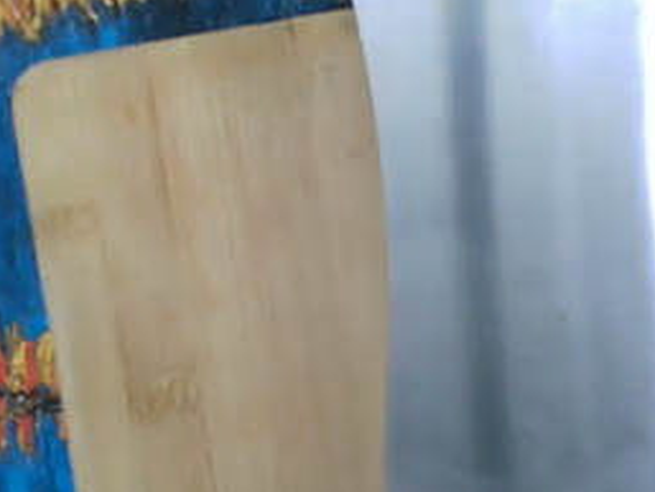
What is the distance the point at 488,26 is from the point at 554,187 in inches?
1.07

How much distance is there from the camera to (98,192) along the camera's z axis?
31.7cm

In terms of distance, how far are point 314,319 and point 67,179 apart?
0.08m

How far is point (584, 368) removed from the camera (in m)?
0.18

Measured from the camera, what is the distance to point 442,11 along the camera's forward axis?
0.18 meters

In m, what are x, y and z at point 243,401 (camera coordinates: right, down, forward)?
(-0.022, 0.041, 0.308)

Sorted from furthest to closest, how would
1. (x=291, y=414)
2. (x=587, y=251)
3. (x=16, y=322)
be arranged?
(x=16, y=322)
(x=291, y=414)
(x=587, y=251)

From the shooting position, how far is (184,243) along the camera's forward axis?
313 millimetres

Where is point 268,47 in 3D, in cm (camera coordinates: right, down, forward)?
(-1.5, -5.3, 31.1)

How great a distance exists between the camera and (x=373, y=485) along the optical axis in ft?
0.99

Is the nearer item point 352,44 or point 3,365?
point 352,44

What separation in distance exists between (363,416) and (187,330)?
5.2 cm

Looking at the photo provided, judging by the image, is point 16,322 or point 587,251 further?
point 16,322

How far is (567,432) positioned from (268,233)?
14.5 cm

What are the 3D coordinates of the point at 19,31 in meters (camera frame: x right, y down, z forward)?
(-0.084, -0.059, 0.335)

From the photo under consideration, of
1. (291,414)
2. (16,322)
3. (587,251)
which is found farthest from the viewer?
(16,322)

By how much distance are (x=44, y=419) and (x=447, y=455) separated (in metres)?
0.18

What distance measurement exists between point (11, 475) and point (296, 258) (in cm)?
10.3

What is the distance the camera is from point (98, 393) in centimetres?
31.5

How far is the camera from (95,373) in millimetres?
315

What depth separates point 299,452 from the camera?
30.5 centimetres

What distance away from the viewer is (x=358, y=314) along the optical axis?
0.30m

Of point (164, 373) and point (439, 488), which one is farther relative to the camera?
point (164, 373)
